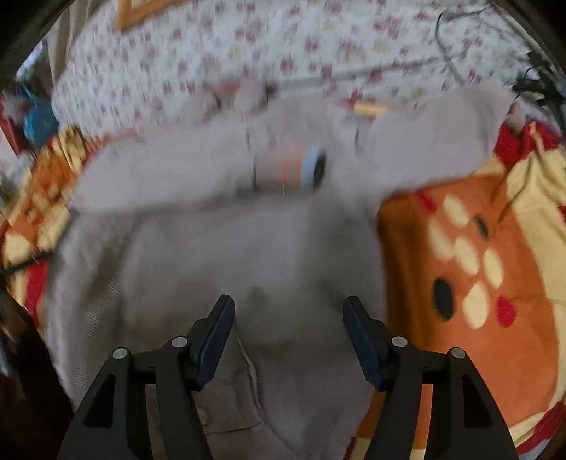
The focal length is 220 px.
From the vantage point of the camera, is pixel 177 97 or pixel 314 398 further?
pixel 177 97

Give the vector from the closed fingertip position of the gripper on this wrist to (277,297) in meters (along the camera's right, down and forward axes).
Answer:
(-0.007, -0.001, 0.010)

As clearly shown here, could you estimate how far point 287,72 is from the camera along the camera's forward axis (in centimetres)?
28.4

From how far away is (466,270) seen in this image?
0.441 ft

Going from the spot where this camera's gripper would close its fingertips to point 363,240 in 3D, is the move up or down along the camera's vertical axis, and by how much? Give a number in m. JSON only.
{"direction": "up", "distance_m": 0.038}

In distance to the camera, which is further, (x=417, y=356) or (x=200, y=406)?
(x=200, y=406)

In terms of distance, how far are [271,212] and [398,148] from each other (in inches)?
5.22

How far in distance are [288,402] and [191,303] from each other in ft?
0.305

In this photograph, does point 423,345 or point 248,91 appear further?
point 248,91

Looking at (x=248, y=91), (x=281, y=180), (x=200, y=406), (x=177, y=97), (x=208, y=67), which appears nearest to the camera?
(x=200, y=406)

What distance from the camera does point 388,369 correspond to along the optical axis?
0.210 ft

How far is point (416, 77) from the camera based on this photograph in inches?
9.51

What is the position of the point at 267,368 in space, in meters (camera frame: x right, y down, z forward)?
(-0.012, 0.077, 0.117)

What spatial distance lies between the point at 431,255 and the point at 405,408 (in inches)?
5.06

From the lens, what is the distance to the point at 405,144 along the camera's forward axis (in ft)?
0.568

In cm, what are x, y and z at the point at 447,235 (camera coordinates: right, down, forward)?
(13.9, -0.5, 15.2)

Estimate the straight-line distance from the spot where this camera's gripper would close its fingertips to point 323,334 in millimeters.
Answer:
30

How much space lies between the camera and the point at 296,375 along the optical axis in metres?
0.113

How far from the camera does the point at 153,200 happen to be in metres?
0.183

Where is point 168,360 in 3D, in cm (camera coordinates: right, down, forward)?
(-4.3, 4.3, 6.2)

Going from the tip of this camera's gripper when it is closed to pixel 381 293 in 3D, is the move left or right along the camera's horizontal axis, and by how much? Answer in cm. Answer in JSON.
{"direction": "right", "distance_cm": 6.1}

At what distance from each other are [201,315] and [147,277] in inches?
2.49

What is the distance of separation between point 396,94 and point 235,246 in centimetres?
36.0

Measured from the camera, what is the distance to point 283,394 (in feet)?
0.355

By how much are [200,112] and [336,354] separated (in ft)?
1.248

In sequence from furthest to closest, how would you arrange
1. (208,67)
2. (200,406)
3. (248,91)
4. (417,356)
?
(208,67)
(248,91)
(200,406)
(417,356)

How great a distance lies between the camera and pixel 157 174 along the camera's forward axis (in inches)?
8.00
